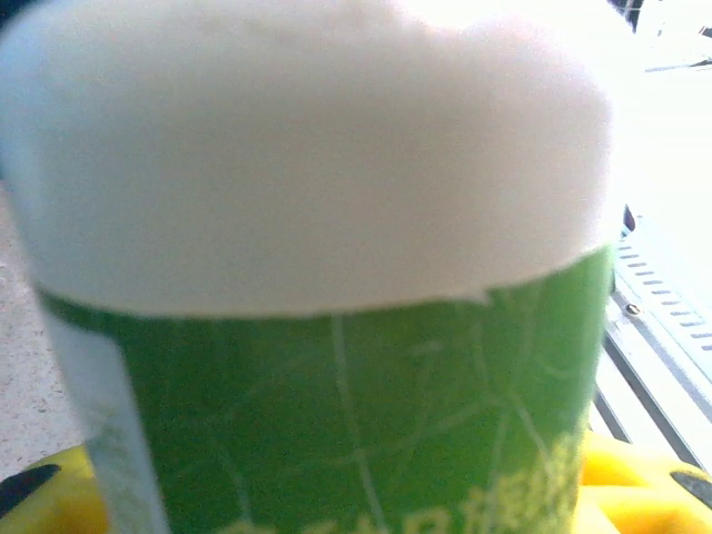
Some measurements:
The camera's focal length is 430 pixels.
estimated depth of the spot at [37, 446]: 0.286 m
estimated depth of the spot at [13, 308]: 0.391 m
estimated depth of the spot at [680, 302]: 0.330 m
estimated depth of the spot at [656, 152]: 0.503 m
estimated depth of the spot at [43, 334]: 0.363 m
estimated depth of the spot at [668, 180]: 0.459 m
